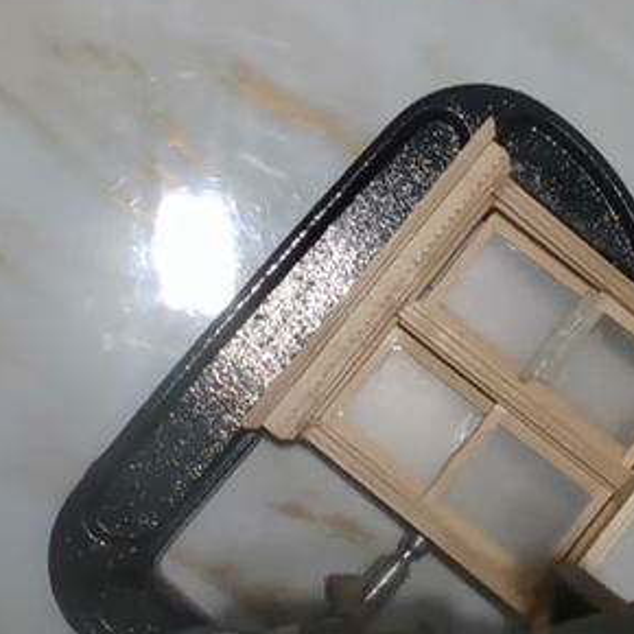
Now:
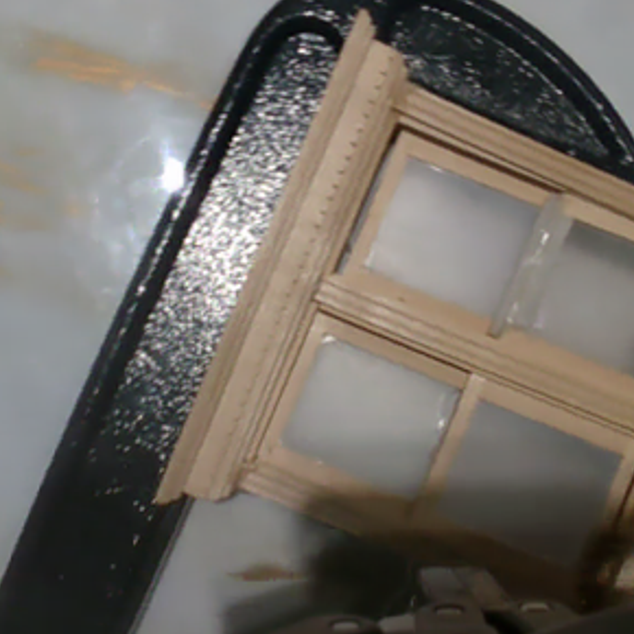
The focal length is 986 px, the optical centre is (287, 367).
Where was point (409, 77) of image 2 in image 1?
[511, 175]
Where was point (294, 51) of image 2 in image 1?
[429, 132]
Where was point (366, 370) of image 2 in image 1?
[418, 379]
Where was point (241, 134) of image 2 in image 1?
[375, 180]
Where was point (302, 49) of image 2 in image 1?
[436, 133]
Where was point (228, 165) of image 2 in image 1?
[360, 199]
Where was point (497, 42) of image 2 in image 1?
[580, 169]
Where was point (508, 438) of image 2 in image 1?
[509, 461]
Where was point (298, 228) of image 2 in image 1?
[401, 259]
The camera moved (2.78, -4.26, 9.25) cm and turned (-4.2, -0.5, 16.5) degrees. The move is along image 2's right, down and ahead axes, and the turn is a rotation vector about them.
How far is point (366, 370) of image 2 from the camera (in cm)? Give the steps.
Same point in image 1: (418, 379)
Lens distortion: small
With the camera's turn undone = (418, 379) rotated by (4.2, 0.5, -16.5) degrees = (415, 268)
Parallax in y = 268 - 370 = -102 px
Pixels from centre = 268 - 367 = -99 px
Depth = (focal length * move down - pixels from centre * move ahead) / parallax = (986 * (-4.26) - (-99) * 9.25) / (-102) = (-4200.36 - (-915.75)) / (-102) = -3284.61 / (-102) = 32.2 cm
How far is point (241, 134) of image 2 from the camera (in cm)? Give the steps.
Same point in image 1: (375, 180)
Lens distortion: small
With the camera's turn undone = (375, 180) rotated by (4.2, 0.5, -16.5) degrees = (317, 86)
Parallax in x = 317 - 241 = 76 px
Pixels from centre = 317 - 287 = 30 px
Depth = (focal length * move right - pixels from centre * move ahead) / parallax = (986 * 2.78 - 30 * 9.25) / 76 = (2741.08 - 277.5) / 76 = 2463.58 / 76 = 32.4 cm
